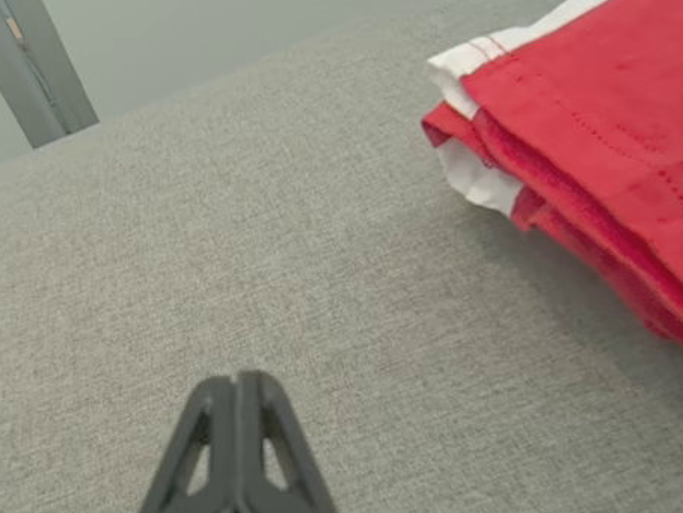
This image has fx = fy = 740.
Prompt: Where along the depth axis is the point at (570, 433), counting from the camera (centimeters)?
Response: Looks like 18.9 centimeters.

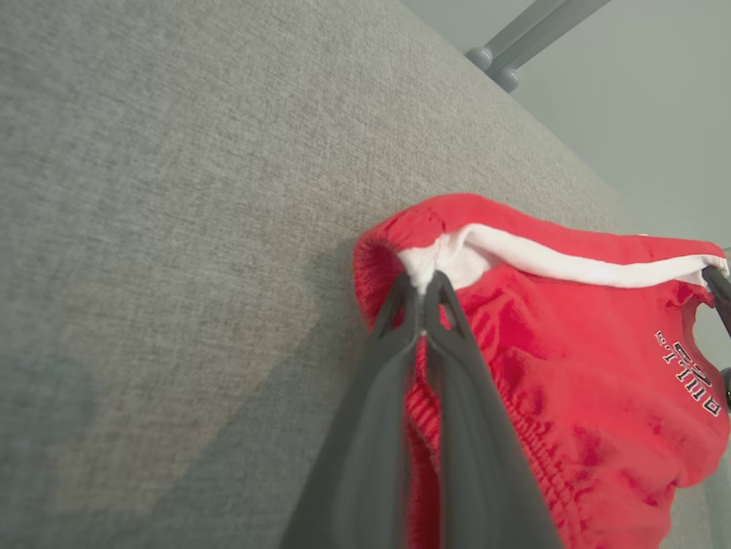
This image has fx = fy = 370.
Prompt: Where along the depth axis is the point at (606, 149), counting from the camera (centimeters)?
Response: Looks like 65.6 centimeters.

